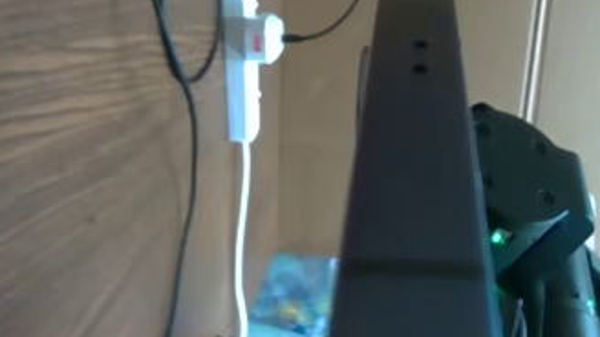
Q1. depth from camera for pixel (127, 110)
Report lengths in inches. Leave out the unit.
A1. 16.8

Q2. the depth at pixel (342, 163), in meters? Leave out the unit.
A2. 1.054

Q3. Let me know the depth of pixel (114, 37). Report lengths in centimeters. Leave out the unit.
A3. 40.1

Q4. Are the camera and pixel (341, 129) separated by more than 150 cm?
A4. no

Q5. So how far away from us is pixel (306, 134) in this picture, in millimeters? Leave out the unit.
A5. 1050

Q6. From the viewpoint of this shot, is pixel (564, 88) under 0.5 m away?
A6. no

